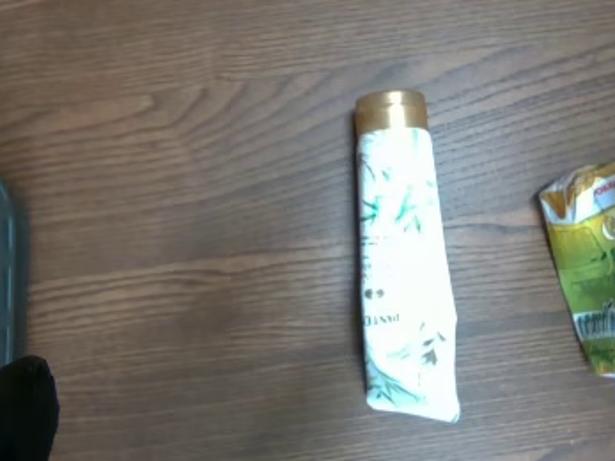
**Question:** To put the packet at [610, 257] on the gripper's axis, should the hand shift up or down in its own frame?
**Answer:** Down

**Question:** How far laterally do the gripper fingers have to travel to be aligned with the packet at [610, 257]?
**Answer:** Right 6.6in

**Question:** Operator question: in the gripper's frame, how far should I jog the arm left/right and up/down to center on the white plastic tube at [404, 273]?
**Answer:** Right 1.4in / down 5.2in

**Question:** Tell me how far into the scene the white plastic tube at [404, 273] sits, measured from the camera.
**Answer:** Approximately 14.0in

